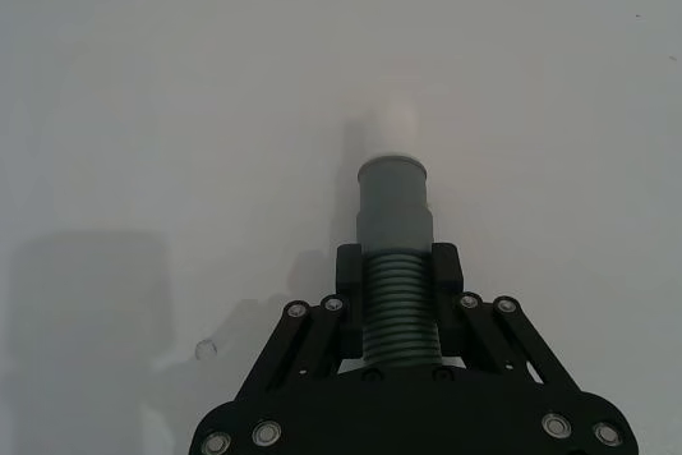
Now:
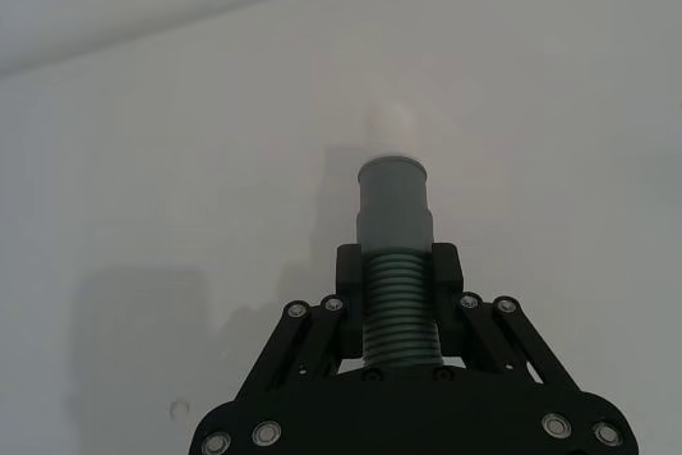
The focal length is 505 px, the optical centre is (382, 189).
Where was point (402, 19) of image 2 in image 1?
out of view
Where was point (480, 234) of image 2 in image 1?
[504, 203]
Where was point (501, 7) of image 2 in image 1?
out of view
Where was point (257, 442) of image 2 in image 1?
on the gripper
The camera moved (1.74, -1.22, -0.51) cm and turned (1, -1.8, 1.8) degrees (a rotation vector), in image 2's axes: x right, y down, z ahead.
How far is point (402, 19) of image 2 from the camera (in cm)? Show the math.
In image 1: out of view, so can't triangulate
Depth by eye ~ 31.7 cm
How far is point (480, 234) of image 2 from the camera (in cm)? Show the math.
In image 1: (504, 203)
Lens distortion: small
With the camera's turn undone = (504, 203) rotated by (-1, 1.8, -1.8) degrees = (522, 208)
Shift in x = 522 - 480 = 42 px
Pixels from centre = 522 - 382 = 140 px
Depth = (focal length * move right - pixels from centre * move ahead) / shift = (505 * 1.74 - 140 * (-0.51)) / 42 = (878.7 - (-71.4)) / 42 = 950.1 / 42 = 22.6 cm
